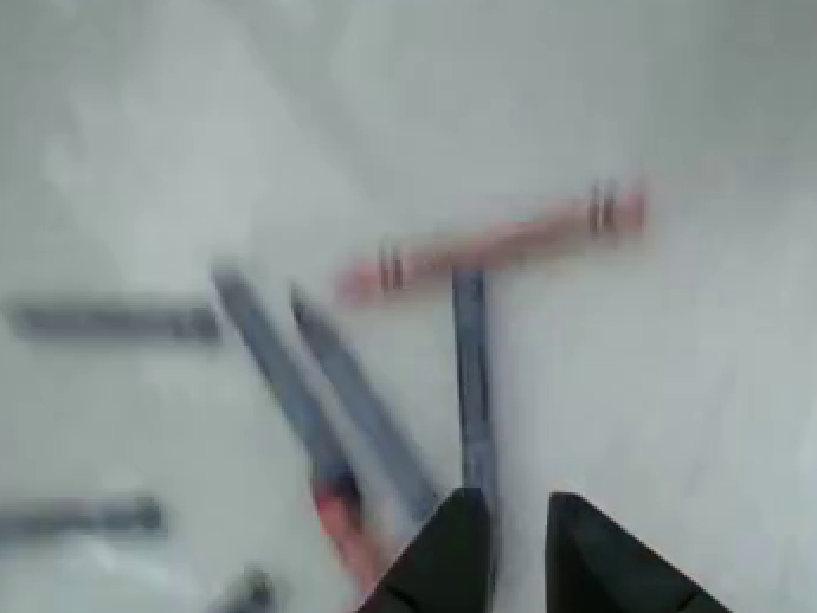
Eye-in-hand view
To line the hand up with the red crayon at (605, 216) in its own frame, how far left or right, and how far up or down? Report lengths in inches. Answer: Right 1.6 in; up 1.0 in
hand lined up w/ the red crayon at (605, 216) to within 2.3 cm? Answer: No
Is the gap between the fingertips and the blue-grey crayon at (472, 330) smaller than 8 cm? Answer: No
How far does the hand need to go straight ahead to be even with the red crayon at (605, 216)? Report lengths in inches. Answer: 5.5 in
